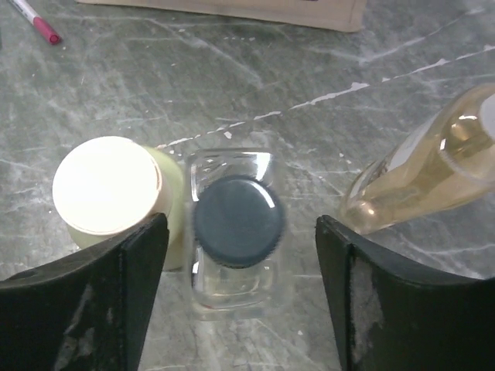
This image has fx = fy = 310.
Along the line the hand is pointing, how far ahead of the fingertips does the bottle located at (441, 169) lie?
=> 30 mm
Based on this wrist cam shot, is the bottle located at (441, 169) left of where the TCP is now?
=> no
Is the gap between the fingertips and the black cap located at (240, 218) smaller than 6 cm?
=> yes
